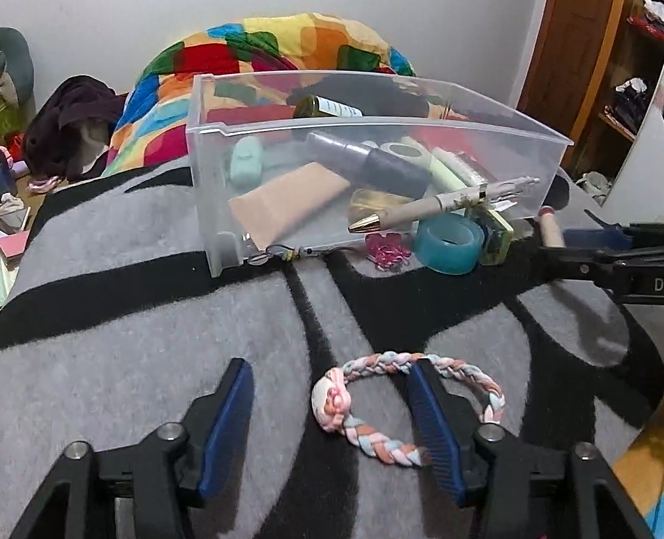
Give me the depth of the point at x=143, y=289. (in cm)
About 15 cm from the camera.
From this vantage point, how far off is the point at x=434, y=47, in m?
Estimated at 1.68 m.
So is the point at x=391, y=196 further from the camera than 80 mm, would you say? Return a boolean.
True
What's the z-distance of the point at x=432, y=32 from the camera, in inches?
The camera is 63 in from the point at x=432, y=32.
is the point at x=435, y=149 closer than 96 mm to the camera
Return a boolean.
False
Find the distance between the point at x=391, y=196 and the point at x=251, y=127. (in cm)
8 cm
